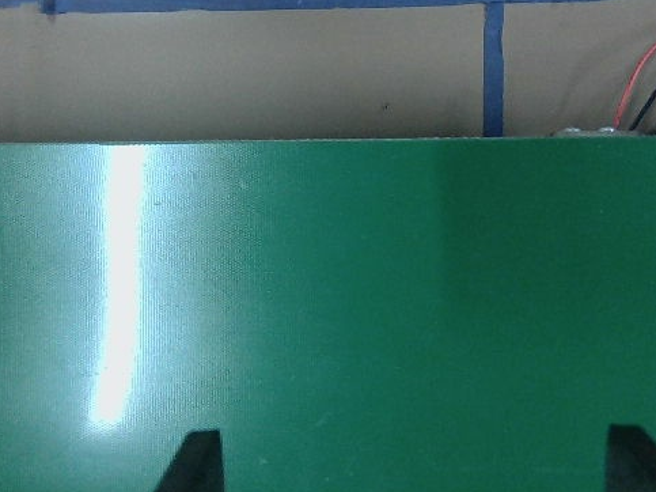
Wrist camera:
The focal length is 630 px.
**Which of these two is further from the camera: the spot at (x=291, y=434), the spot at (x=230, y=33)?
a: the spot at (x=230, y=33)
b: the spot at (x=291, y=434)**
a: the spot at (x=230, y=33)

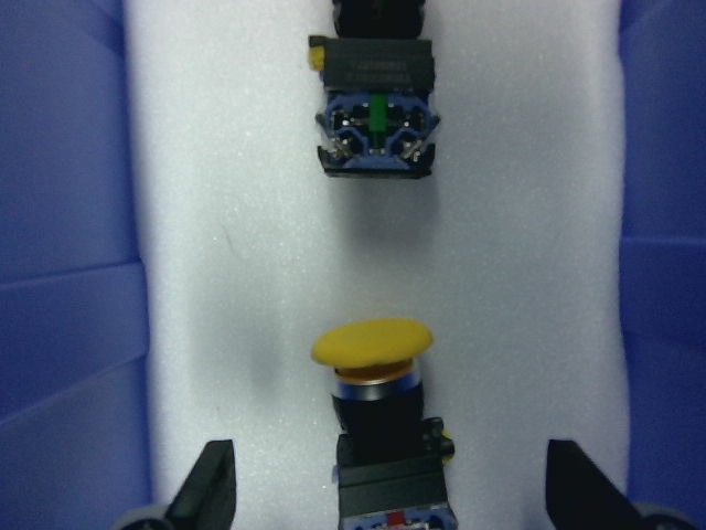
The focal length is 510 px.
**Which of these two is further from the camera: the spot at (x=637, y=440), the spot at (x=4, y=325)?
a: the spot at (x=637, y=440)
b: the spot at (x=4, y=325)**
a: the spot at (x=637, y=440)

